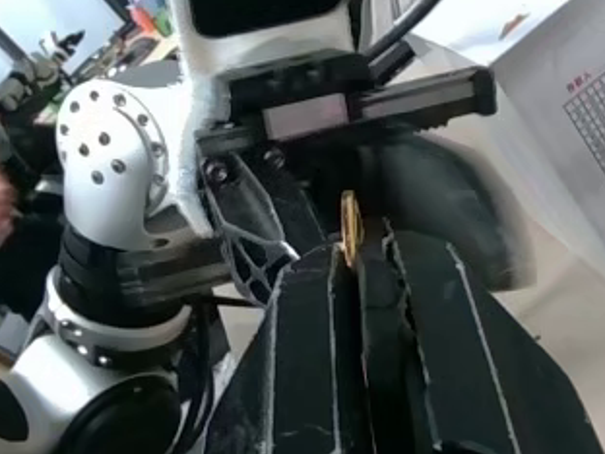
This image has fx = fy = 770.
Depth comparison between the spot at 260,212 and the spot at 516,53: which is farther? spot at 516,53
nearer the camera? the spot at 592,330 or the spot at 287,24 spot at 287,24
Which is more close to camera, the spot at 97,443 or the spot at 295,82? spot at 295,82
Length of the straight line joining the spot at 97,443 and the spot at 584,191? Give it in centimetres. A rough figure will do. 24
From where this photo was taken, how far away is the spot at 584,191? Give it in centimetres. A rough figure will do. 32
